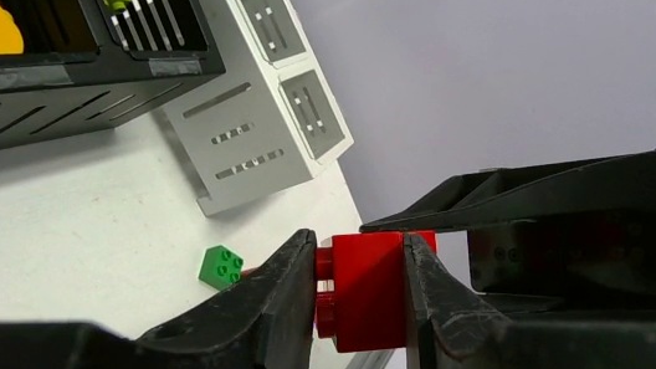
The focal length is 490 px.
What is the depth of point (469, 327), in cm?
7.7
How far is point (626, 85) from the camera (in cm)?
64.3
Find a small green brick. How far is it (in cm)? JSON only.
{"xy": [220, 271], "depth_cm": 44.3}
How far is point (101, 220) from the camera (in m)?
0.378
